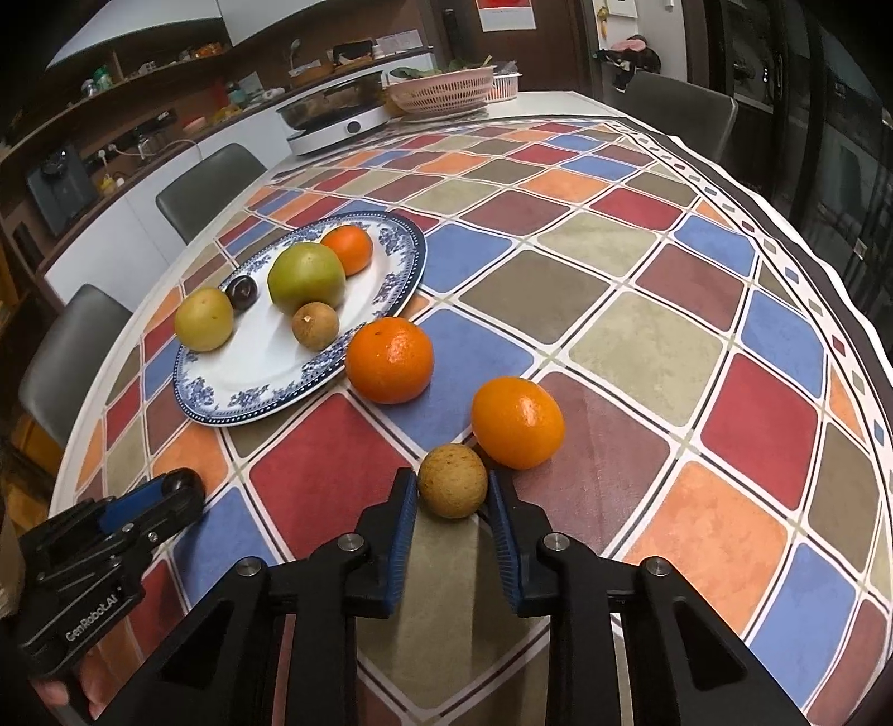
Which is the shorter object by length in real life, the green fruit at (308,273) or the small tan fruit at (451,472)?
small tan fruit
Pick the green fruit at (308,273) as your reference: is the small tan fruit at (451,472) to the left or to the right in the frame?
right
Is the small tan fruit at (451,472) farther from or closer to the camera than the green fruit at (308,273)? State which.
closer
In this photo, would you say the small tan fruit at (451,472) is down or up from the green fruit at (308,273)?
down
